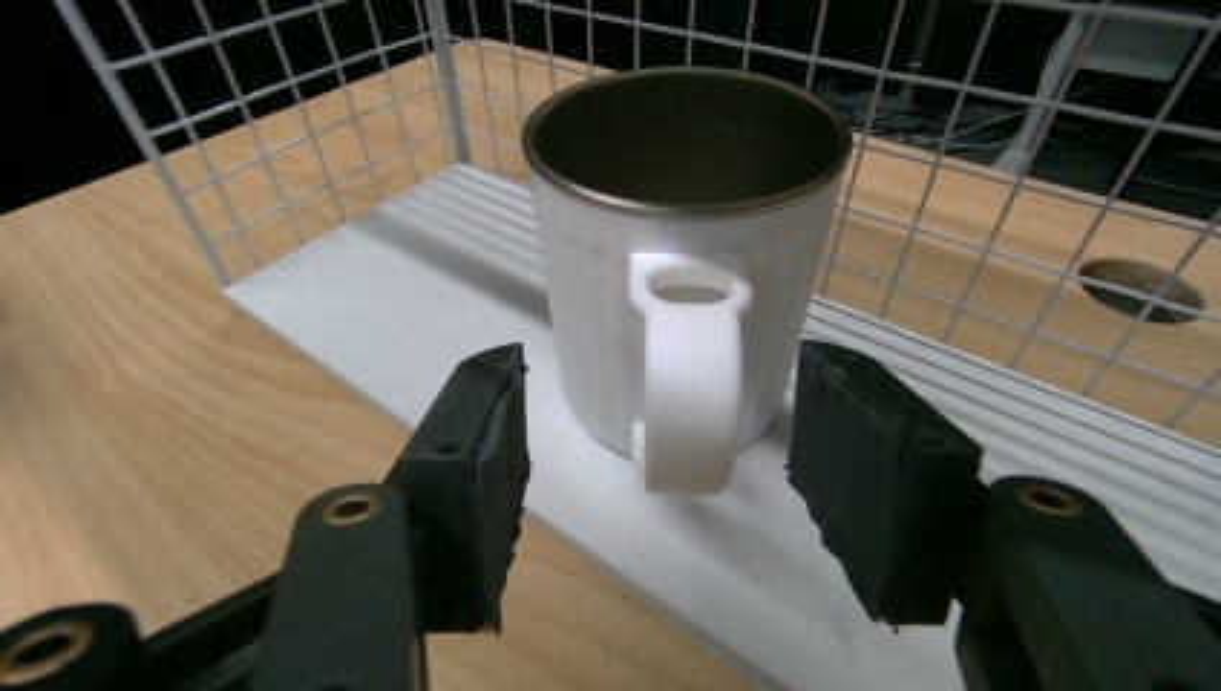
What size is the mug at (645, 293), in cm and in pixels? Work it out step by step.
True size ≈ 12.8 cm
Edges: (606, 443), (705, 70)
Size in the image = sqrt((705 - 606)^2 + (443 - 70)^2) = 386 px
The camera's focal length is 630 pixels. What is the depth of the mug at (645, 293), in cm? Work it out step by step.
Depth = focal length * true size / size in the image = 630 * 12.8 / 386 = 20.9 cm
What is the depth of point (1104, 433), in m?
0.22
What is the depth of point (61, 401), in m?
0.27
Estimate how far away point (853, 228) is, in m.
0.34
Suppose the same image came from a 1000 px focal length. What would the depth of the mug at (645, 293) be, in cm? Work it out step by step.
Depth = focal length * true size / size in the image = 1000 * 12.8 / 386 = 33.2 cm
